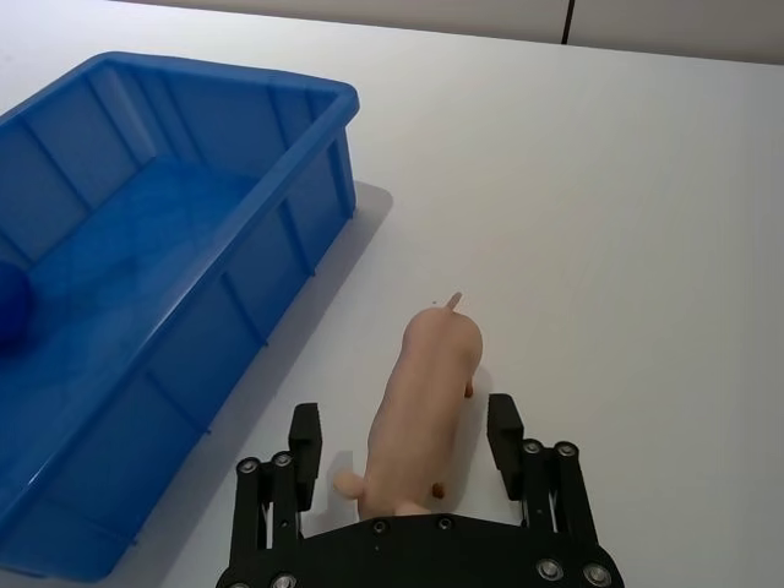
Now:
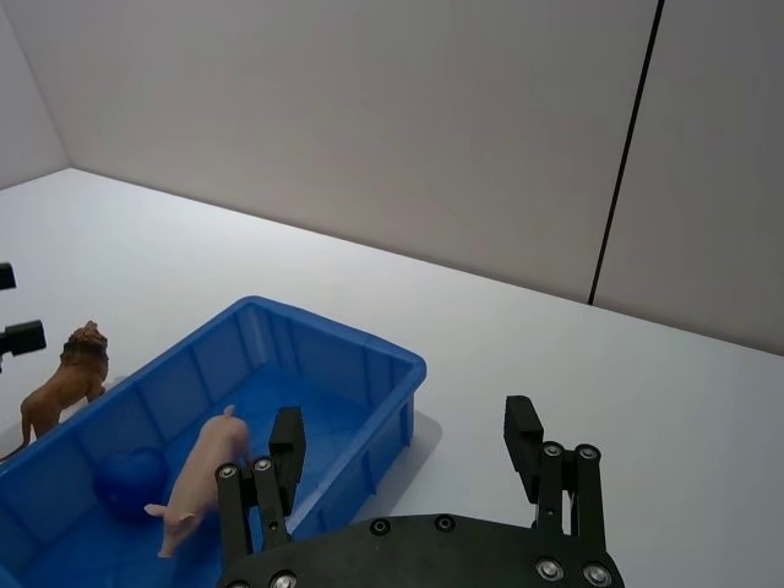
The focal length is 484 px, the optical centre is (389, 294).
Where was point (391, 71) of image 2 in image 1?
out of view
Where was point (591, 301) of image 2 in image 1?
[564, 40]
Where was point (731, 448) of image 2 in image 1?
[748, 169]
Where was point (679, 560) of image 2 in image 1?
[696, 290]
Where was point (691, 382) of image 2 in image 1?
[694, 109]
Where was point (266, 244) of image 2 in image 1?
[146, 32]
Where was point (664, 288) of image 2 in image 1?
[659, 0]
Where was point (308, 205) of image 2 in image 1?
out of view
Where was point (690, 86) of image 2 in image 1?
out of view
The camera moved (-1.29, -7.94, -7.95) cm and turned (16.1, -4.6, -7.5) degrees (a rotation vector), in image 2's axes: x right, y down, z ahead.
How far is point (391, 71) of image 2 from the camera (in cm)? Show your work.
Match in image 1: out of view, so can't triangulate
Depth ≈ 49.5 cm
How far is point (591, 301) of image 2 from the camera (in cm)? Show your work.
Match in image 1: (564, 40)
Lens distortion: small
Without the rotation = (564, 40) rotated by (-16.1, 4.6, 7.5) degrees = (612, 214)
Disparity in y = 214 − 301 = -87 px
Pixels from centre = 214 − 294 = -80 px
Depth = (focal length × move down − pixels from centre × move ahead) ÷ disparity = (484 × (-7.94) − (-80) × (-7.95)) ÷ (-87) = (-3842.96 − 636) ÷ (-87) = -4478.96 ÷ (-87) = 51.5 cm
